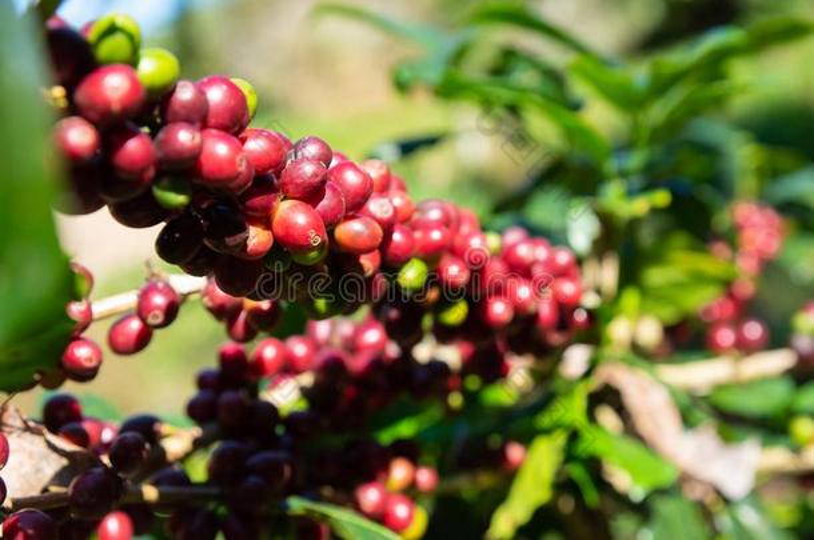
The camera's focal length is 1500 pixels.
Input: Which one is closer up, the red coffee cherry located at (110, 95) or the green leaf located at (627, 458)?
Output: the red coffee cherry
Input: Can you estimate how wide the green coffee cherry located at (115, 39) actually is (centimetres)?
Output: I'd estimate 1.2 cm.
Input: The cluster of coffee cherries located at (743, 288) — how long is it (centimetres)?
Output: 7.0 cm.
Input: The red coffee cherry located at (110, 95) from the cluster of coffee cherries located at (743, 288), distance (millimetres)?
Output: Approximately 436 mm.
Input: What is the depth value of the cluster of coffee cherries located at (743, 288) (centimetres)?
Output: Roughly 70.1 cm.
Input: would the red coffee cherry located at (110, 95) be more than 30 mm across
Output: nope
